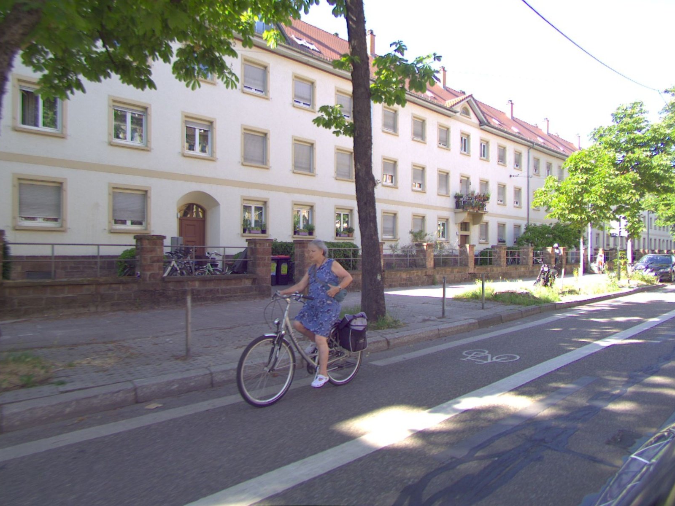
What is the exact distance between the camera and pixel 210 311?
8.88 meters

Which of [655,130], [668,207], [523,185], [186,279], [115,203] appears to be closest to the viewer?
[186,279]

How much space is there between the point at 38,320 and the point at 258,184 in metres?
11.8

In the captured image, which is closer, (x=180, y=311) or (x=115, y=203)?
(x=180, y=311)

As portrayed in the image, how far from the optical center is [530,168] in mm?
36458

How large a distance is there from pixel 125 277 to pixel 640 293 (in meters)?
17.3

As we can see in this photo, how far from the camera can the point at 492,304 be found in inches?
436

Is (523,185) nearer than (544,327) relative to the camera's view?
No

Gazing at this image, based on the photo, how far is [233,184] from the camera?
17.4m

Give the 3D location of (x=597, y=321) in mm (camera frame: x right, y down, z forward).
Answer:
(5680, 1446, 9659)

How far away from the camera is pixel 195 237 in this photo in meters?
17.0

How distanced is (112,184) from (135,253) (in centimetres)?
618

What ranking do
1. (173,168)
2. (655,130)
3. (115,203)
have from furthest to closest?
(655,130)
(173,168)
(115,203)

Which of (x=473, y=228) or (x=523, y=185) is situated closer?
(x=473, y=228)

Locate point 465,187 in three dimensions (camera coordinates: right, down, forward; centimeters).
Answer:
(893, -441, 3009)

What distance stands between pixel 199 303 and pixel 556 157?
39.7m

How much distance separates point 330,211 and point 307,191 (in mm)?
1791

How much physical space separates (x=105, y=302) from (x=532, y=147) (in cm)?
3656

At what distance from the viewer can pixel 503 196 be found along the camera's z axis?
33.7 m

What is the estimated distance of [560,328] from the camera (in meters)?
8.79

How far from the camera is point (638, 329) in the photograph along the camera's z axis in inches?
335

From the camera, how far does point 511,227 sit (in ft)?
113

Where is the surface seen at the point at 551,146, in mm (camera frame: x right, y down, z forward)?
(18811, -9126, 38358)
